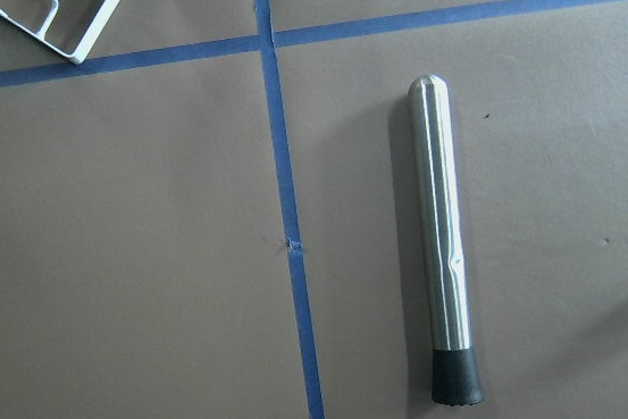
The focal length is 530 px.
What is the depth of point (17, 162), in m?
0.348
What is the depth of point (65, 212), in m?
0.350
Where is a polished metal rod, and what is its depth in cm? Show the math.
Pixel: (458, 386)
Edge pixels: (421, 77), (458, 404)
Apparent span = sqrt((458 - 421)^2 + (404 - 77)^2) = 329 px
Actual span: about 20.7 cm
Depth = focal length * actual span / apparent span = 530 * 20.7 / 329 = 33.3 cm
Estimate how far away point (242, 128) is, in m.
0.346
